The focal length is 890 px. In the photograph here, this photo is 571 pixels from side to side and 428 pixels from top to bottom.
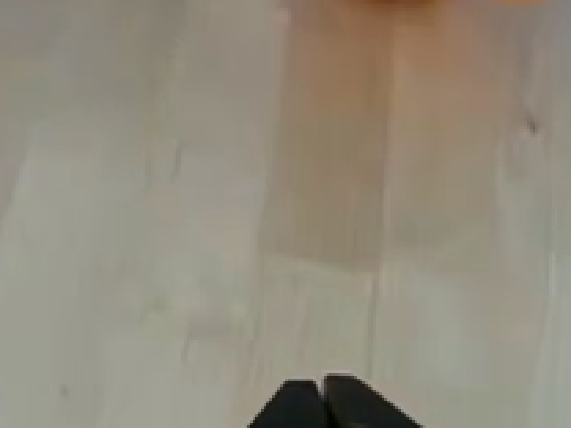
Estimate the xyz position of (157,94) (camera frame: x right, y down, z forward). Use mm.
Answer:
(-53, -49, 369)

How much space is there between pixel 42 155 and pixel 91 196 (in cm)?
2.6

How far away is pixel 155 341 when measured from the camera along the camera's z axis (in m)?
0.313

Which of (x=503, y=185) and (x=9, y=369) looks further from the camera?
(x=503, y=185)

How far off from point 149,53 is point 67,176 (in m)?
0.071

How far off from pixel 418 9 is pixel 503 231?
11.9 cm

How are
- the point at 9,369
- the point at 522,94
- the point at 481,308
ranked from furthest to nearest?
the point at 522,94 > the point at 481,308 > the point at 9,369

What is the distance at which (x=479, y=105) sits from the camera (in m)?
0.404

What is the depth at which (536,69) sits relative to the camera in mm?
423

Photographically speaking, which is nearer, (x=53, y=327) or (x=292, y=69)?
(x=53, y=327)

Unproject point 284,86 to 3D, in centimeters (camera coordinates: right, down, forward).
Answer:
(-0.1, -5.4, 38.5)

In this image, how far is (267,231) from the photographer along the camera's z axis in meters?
0.346

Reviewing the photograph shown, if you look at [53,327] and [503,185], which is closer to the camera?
[53,327]

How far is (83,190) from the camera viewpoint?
338mm

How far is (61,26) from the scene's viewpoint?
1.237 feet

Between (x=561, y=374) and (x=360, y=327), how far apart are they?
80 mm

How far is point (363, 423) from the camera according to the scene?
0.090 m

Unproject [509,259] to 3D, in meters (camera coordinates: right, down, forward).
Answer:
(0.090, 0.019, 0.365)

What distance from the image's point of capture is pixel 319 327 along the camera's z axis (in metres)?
0.330

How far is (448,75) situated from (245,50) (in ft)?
0.304

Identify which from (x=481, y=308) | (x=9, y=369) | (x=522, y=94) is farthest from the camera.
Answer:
(x=522, y=94)

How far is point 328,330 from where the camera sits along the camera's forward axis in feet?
1.081

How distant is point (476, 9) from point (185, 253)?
7.77 inches
